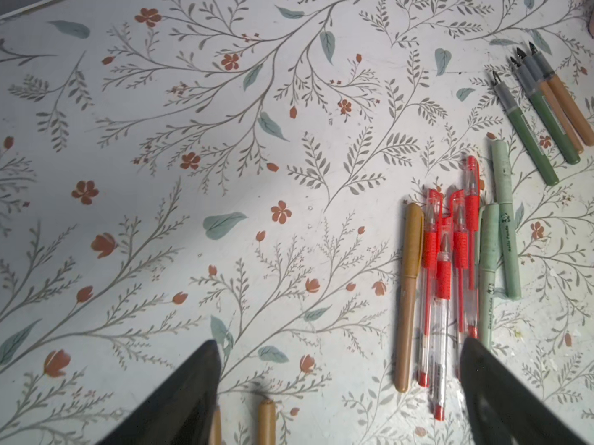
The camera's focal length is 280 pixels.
the slim golden-brown stick pen near (412,241) left/right of gripper = right
estimated depth of the slim golden-brown stick pen near (412,241) (inches) = 9
